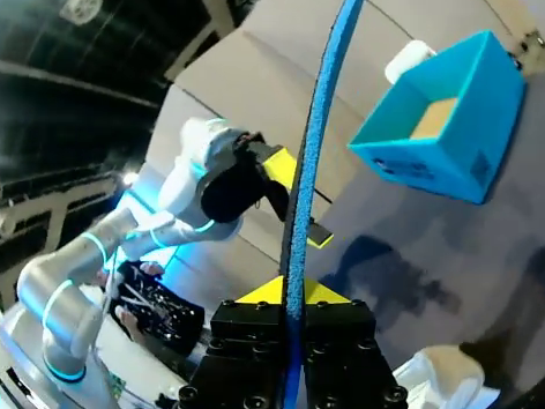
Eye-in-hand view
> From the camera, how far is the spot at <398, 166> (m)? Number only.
0.4
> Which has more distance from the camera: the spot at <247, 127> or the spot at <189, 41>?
spot at <189, 41>
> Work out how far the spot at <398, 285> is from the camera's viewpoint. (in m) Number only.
0.4
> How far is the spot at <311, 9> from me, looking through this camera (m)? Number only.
1.4
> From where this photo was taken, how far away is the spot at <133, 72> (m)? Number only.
3.7
